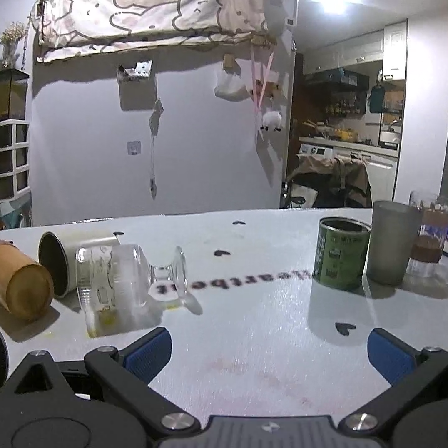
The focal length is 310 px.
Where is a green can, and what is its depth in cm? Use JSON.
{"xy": [343, 241], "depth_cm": 38.7}
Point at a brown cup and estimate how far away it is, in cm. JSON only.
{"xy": [19, 282], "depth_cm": 25.2}
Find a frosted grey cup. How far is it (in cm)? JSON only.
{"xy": [396, 222], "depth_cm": 39.3}
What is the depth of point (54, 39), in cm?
74.3
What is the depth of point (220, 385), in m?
0.238
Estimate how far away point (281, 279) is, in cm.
42.8
